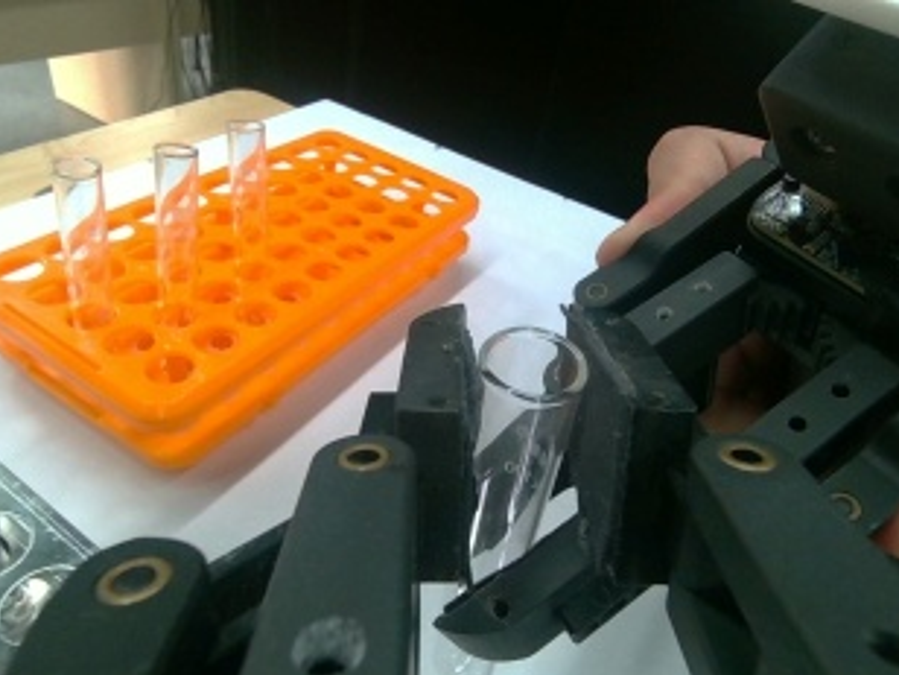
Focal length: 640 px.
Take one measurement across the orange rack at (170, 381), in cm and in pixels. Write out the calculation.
Real span ≈ 24.1 cm
Edge pixels: (38, 382), (477, 206)
Span in the image = sqrt((477 - 38)^2 + (382 - 206)^2) = 473 px
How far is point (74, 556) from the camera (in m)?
0.152
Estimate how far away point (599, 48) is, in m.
1.011
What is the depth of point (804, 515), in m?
0.062
